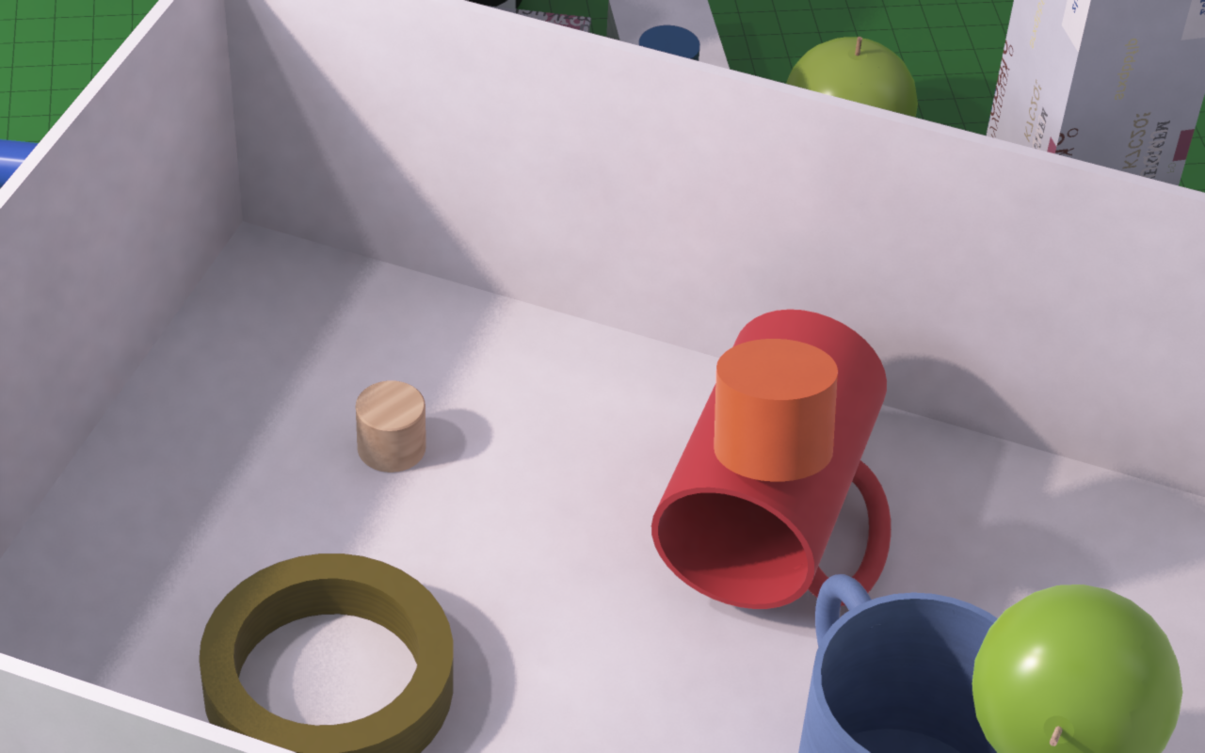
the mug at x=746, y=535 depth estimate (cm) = 105
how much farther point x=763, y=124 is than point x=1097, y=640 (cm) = 21
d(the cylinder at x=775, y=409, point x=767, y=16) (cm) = 45
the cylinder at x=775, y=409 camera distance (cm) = 95
